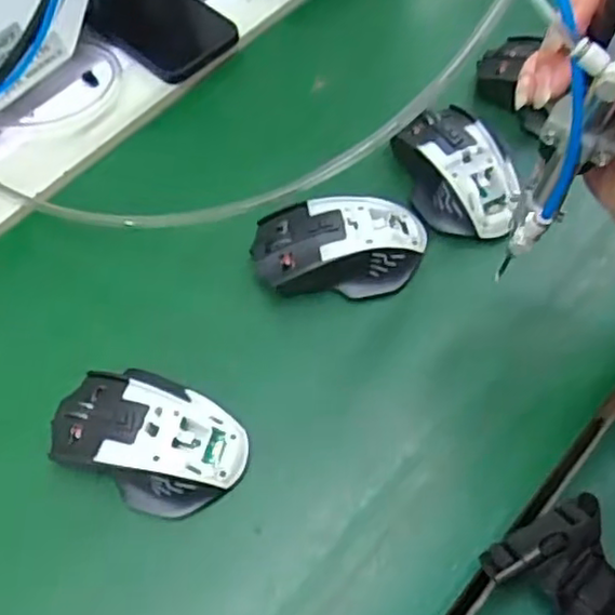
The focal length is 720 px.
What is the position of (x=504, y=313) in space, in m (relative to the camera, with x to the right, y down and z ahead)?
(0.132, 0.004, 0.480)

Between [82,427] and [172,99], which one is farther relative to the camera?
[172,99]

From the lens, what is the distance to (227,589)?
41.1 cm

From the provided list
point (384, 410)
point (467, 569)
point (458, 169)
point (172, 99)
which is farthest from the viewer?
point (172, 99)

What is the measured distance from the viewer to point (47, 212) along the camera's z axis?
1.701ft

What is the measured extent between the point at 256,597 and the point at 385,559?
0.08m

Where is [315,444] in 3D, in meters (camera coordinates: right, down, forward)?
(0.005, 0.084, 0.442)

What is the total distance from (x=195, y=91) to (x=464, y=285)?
0.916 ft

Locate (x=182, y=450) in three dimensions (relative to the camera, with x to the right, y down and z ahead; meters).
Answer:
(-0.072, 0.082, 0.416)

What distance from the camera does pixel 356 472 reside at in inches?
17.02

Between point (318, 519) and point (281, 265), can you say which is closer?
point (318, 519)

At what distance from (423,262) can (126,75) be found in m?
0.29

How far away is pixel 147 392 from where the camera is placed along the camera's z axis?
0.43 metres

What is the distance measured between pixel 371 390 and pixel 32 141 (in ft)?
1.08

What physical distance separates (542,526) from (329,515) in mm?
120

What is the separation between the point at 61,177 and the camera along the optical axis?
0.55m

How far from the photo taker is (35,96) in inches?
22.87

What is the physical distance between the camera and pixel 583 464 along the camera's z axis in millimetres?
429

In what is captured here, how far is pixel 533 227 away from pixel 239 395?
21.6 cm

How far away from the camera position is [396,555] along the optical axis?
412 mm

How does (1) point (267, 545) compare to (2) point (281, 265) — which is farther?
(2) point (281, 265)

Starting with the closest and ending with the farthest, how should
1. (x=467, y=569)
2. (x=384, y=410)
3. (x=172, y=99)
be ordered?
1. (x=467, y=569)
2. (x=384, y=410)
3. (x=172, y=99)

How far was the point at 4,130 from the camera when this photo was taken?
22.10 inches
